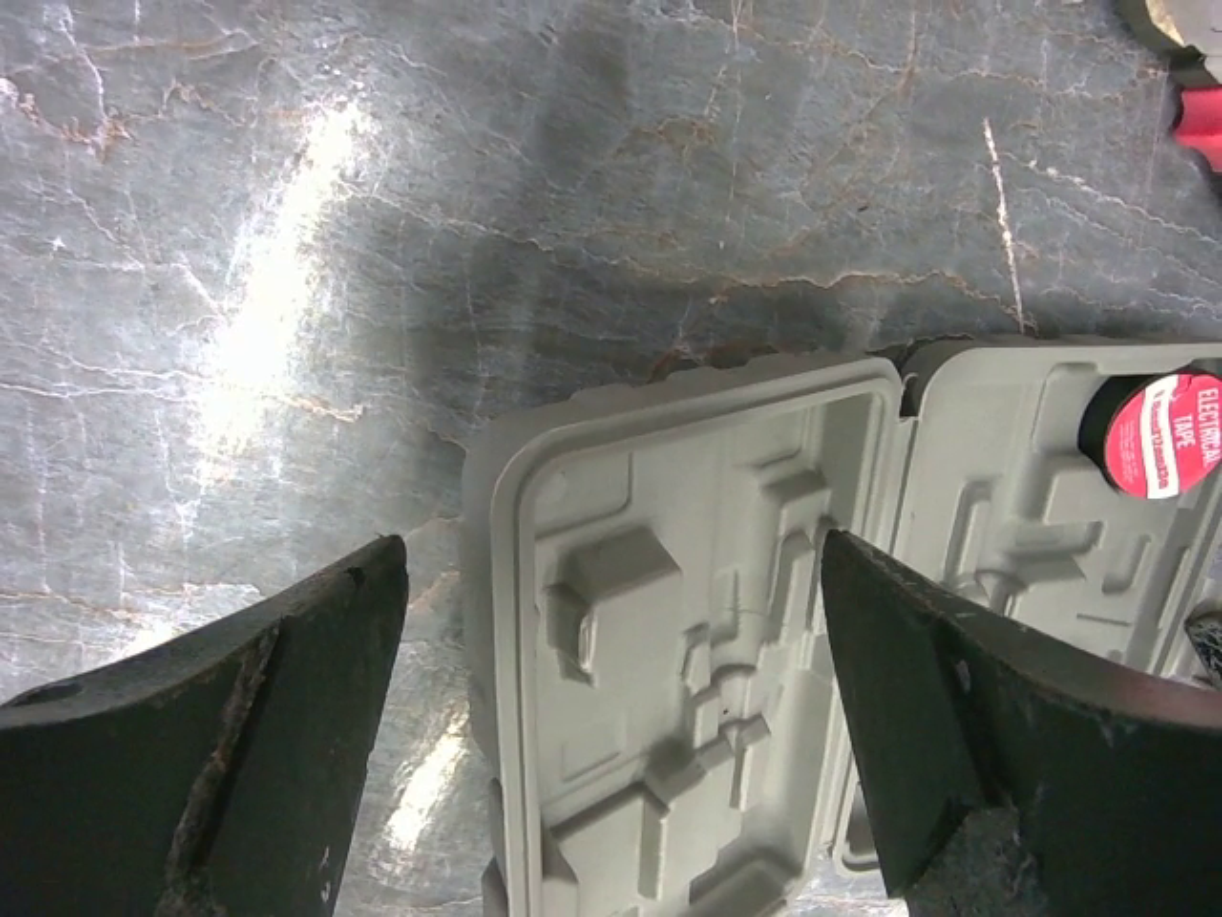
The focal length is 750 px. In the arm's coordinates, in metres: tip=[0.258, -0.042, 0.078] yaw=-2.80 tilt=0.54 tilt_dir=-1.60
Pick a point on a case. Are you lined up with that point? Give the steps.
Case: at (655, 488)
Spot straight below the gripper: (596, 523)
Offset right in the picture ≈ 0.015 m
Offset up in the picture ≈ 0.004 m
Picture right, in the arm's axes = (cos(yaw), sin(yaw)) = (cos(-2.80), sin(-2.80)) = (-0.942, -0.335)
Picture up, in the arm's axes = (-sin(yaw), cos(yaw)) = (0.335, -0.942)
Move = offset right × picture right + offset up × picture up = 0.015 × (-0.942, -0.335) + 0.004 × (0.335, -0.942) = (-0.013, -0.009) m
Goal = tip + move = (0.258, -0.042) + (-0.013, -0.009) = (0.245, -0.051) m
Distance to move = √((-0.013)² + (-0.009)²) = 0.016 m
Lined up (within 0.02 m)? 0.016 < 0.02, so yes
